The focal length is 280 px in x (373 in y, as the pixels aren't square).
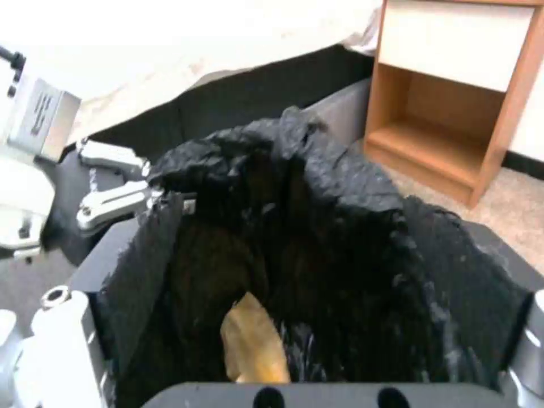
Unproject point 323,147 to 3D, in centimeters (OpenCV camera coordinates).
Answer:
(3.8, -3.4, 20.9)

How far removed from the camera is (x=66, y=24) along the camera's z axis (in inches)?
16.05

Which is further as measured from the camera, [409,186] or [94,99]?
[409,186]

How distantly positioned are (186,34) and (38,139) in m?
0.420

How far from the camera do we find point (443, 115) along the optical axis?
1121mm

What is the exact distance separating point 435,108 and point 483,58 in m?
0.406

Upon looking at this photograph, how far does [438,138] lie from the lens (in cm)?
105.0

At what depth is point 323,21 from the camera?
0.746 metres

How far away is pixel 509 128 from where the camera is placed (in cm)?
86.6

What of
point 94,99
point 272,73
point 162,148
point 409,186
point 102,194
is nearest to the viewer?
point 102,194

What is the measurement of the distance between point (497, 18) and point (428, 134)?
40.5cm

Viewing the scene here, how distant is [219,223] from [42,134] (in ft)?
0.458

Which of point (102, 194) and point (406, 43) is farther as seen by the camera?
point (406, 43)

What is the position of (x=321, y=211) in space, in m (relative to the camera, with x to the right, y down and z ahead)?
(0.036, 0.003, 0.204)

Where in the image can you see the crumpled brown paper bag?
[252,345]

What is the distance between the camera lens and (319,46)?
0.783m

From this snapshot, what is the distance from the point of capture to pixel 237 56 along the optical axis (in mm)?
630

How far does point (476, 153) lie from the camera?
96.7 centimetres
